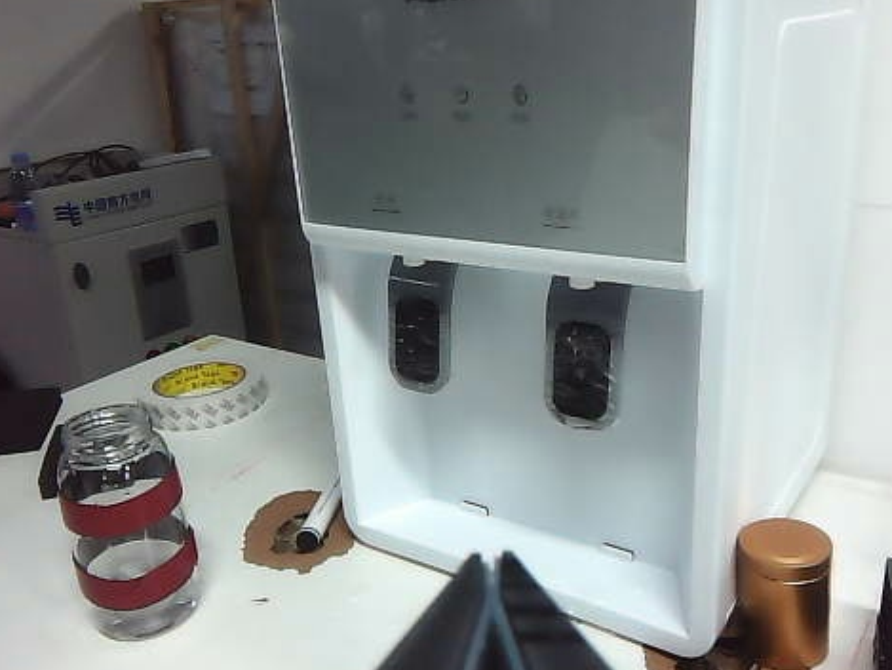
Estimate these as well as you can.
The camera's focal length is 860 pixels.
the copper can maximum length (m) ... 0.077
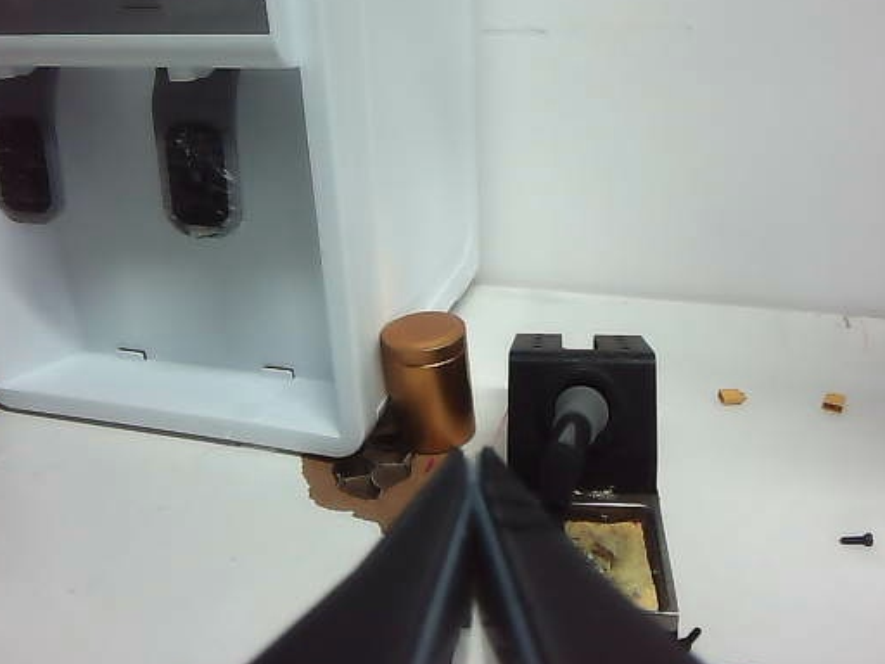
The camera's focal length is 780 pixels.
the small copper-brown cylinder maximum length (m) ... 0.075
